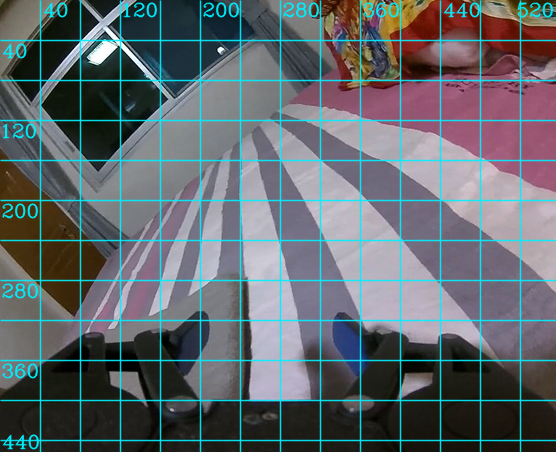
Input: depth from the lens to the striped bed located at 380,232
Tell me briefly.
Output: 23.1cm, roughly.
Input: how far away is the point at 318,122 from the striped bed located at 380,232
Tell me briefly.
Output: Roughly 43.9cm.
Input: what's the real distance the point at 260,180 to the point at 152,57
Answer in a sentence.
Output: I'd say 178.7cm.
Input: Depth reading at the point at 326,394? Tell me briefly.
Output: Somewhere near 15.4cm.
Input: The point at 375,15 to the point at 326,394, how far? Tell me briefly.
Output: 59.4cm
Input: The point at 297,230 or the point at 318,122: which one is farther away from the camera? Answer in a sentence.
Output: The point at 318,122 is deeper.
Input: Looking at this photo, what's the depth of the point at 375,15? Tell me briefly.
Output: Close to 44.2cm.
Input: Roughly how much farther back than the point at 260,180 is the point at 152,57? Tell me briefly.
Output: Roughly 115.9cm farther from the camera.
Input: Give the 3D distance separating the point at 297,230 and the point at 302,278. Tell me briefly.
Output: Estimated: 7.7cm.
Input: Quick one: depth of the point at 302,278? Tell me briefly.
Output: About 25.4cm.
